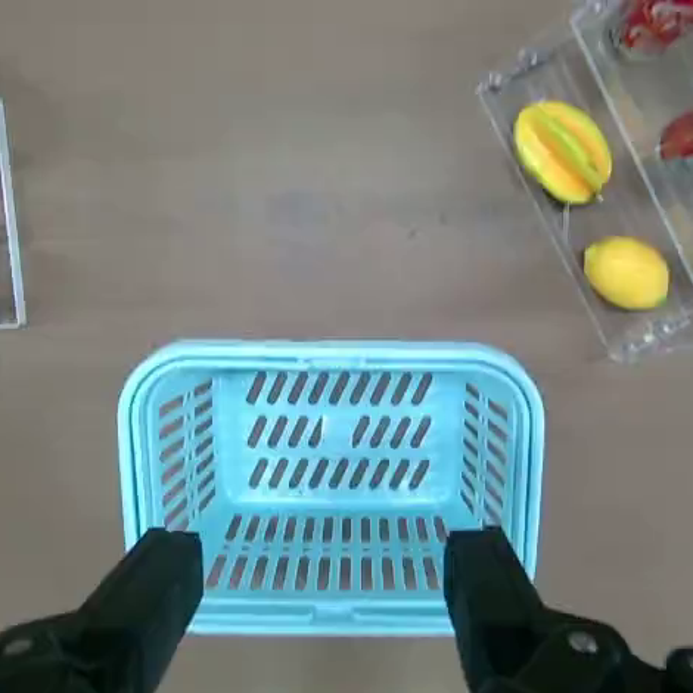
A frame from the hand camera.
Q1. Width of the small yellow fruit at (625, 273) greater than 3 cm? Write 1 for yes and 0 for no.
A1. 1

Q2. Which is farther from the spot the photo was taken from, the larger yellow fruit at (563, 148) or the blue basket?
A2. larger yellow fruit

